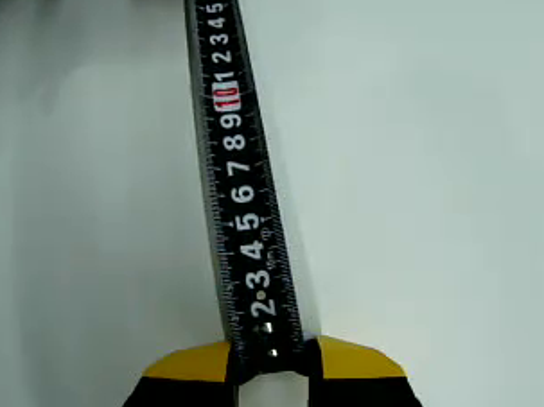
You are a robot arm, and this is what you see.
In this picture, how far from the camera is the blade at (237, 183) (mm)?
125mm, roughly.
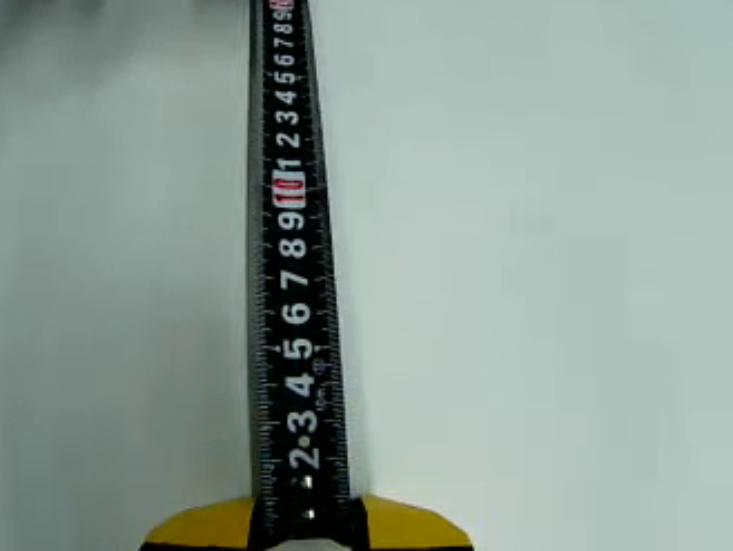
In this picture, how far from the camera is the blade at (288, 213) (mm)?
134mm, roughly.
